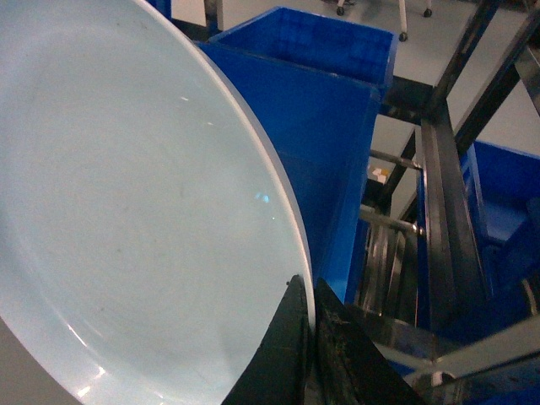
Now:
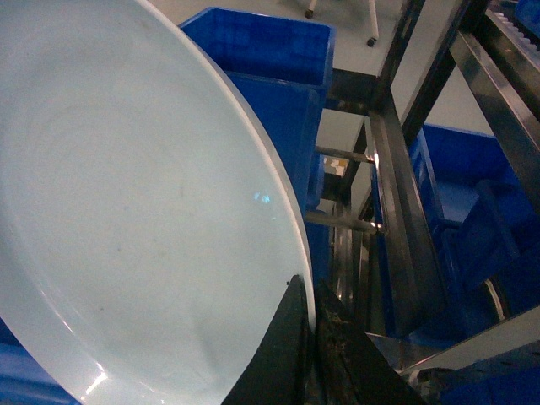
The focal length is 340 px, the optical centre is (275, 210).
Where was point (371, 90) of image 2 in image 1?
[426, 99]
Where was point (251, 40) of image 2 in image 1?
[313, 41]
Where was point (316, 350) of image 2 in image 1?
on the gripper
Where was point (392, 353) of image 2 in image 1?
[424, 345]
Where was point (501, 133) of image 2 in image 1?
out of view
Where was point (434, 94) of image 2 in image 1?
[492, 108]
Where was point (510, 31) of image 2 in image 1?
out of view
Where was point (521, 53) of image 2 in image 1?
out of view
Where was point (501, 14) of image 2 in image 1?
out of view
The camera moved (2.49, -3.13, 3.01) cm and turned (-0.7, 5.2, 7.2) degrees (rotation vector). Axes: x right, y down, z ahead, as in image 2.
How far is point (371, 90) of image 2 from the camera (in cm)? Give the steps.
In image 1: (426, 99)
Lens distortion: small
With the camera's turn undone = (426, 99) rotated by (0.7, -5.2, -7.2) degrees = (376, 82)
Parallax in y = 82 - 90 = -8 px, too small to triangulate
Depth by eye ≈ 90.9 cm
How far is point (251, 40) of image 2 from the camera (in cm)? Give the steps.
In image 1: (313, 41)
Lens distortion: small
With the camera's turn undone = (313, 41) rotated by (0.7, -5.2, -7.2) degrees = (260, 35)
Parallax in x = 260 - 251 = 9 px, too small to triangulate
Depth by eye ≈ 89.1 cm
